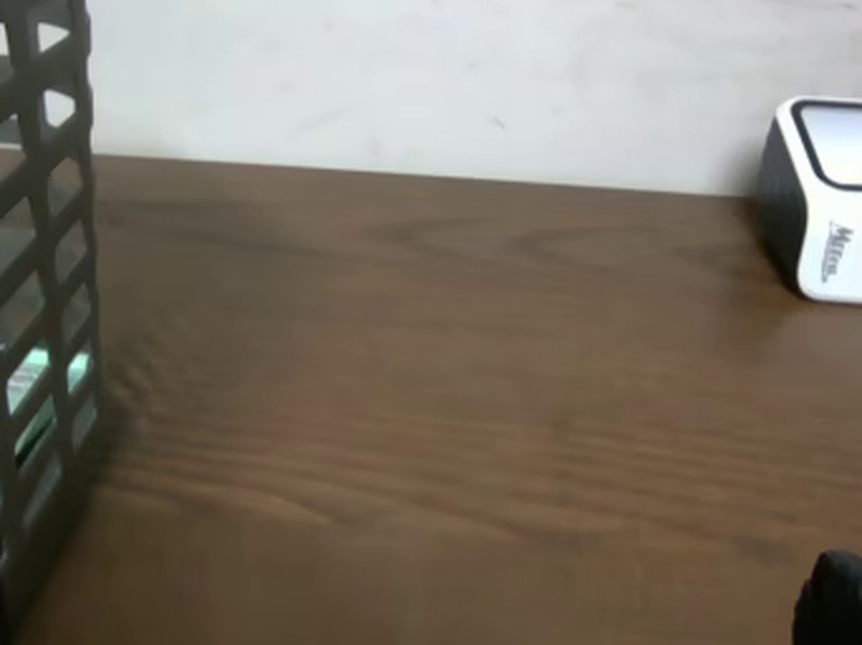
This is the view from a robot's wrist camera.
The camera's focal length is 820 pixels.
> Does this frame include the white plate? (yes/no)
No.
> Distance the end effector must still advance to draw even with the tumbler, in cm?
Not in this picture.
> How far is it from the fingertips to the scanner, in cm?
44.7 cm.
